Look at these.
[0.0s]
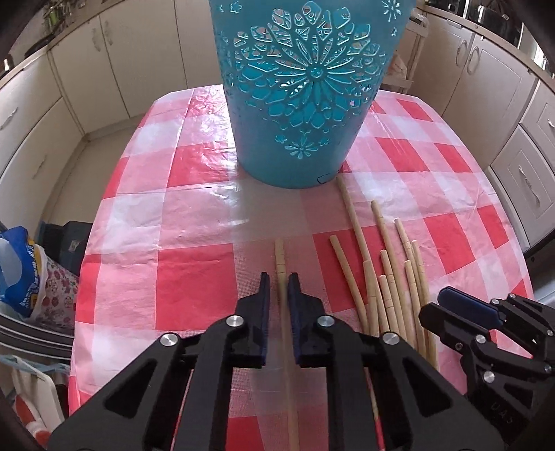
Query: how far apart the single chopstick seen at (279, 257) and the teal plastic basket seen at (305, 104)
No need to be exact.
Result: Approximately 9 cm.
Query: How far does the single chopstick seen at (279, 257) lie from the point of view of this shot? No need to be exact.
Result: Approximately 13 cm.
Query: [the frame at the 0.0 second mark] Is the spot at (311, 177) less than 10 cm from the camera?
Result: No.
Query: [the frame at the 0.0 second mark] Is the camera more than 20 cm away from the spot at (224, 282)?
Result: No.
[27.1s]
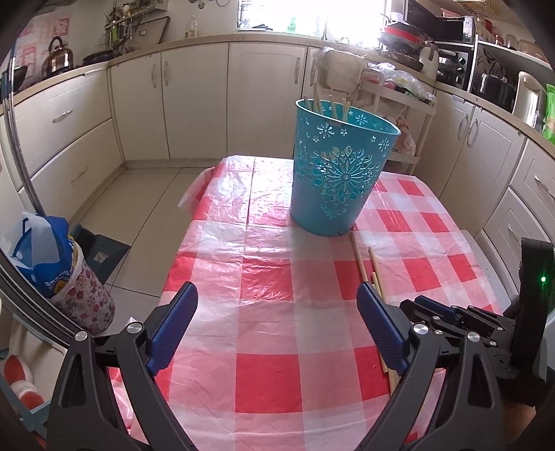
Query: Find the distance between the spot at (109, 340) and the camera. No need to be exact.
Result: Approximately 6 cm.
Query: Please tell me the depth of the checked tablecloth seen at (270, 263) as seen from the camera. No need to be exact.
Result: Approximately 25 cm.
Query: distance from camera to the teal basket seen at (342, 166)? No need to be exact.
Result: Approximately 21 cm.
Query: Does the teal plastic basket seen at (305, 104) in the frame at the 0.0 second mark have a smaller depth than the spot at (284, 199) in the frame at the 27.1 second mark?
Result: Yes.
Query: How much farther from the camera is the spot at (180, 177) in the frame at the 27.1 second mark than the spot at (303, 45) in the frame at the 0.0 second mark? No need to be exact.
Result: 107 cm.
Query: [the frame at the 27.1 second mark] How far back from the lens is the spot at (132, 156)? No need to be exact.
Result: Approximately 112 cm.
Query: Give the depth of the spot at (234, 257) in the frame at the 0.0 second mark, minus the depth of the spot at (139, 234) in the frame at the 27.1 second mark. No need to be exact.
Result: -68 cm.
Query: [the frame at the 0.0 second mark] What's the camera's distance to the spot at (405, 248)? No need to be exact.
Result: Approximately 14 cm.
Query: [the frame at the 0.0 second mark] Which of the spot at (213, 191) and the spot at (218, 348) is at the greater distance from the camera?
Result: The spot at (213, 191).
